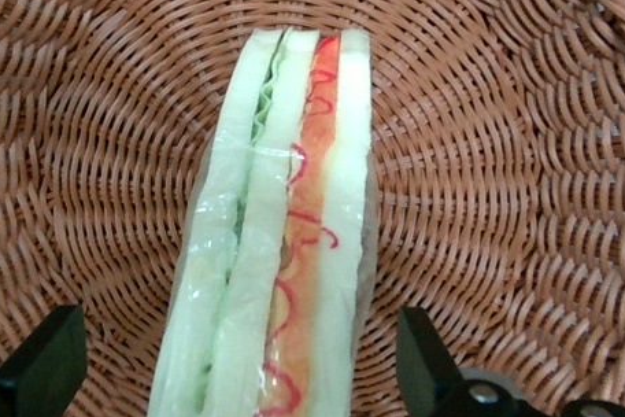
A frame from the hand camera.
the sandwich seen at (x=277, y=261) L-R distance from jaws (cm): 1 to the right
